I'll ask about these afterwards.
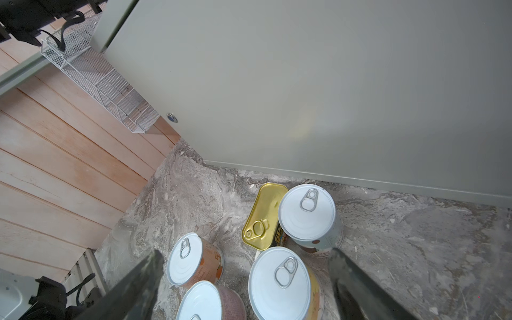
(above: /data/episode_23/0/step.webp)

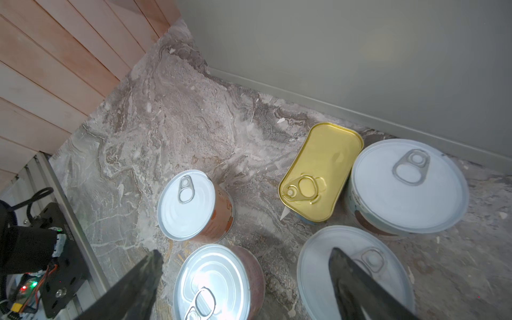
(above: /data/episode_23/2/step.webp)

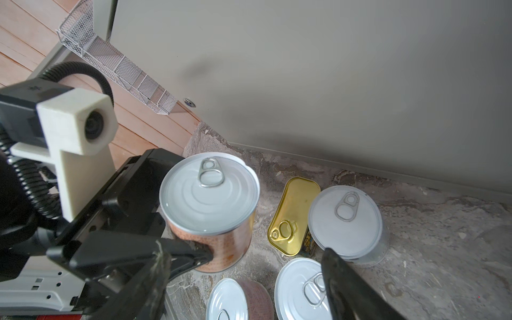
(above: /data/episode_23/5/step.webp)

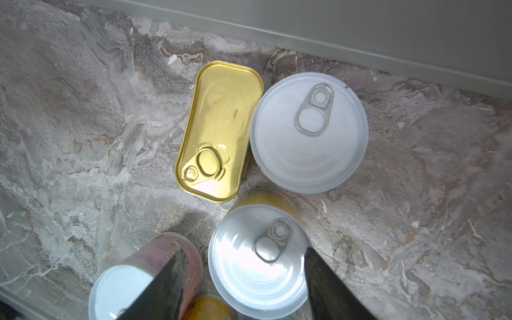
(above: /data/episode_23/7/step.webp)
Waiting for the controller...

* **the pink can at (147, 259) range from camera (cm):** 15
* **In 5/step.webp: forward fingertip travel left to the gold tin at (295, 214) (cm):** 13
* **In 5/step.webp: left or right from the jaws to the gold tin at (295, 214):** right
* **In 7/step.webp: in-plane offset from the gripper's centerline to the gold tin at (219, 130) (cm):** left: 2, up: 4
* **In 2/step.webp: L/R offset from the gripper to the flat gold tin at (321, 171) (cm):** right: 8
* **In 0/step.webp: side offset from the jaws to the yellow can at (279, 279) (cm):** right: 4
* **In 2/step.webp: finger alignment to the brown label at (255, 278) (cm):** right: 1, down: 9
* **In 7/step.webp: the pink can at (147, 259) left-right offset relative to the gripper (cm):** left: 8
